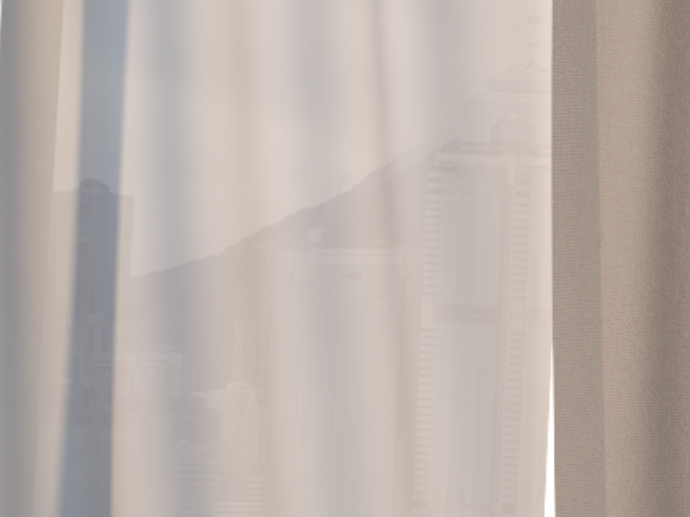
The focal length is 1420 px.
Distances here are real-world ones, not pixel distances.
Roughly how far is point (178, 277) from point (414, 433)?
36cm

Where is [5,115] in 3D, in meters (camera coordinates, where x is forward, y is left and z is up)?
(1.63, 0.36, 0.16)

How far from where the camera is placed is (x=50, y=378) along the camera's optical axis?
5.29 ft

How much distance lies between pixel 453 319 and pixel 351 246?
0.19 meters

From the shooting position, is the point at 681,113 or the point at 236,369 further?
the point at 681,113

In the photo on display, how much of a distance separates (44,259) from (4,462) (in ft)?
0.77

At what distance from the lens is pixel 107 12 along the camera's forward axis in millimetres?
1686

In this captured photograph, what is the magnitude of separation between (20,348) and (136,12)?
0.40 m

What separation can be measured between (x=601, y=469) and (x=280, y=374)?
1.46 feet

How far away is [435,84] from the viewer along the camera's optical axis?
5.93 ft

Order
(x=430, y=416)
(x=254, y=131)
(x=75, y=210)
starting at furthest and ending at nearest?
(x=430, y=416), (x=254, y=131), (x=75, y=210)

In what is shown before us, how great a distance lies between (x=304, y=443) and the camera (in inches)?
70.0

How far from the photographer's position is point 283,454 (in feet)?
5.79

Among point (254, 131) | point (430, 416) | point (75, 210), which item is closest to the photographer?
point (75, 210)

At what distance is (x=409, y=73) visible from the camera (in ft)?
5.93

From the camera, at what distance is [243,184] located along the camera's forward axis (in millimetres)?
1704

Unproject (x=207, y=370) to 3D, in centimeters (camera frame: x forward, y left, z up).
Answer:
(170, 15, -13)

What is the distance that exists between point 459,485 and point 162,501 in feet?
1.22

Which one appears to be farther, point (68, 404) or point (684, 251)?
point (684, 251)

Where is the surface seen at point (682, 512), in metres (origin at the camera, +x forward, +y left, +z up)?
(1.82, -0.43, -0.33)

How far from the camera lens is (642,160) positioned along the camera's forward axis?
185 cm

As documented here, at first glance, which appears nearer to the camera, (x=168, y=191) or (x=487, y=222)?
(x=168, y=191)

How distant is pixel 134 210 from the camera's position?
5.63 feet
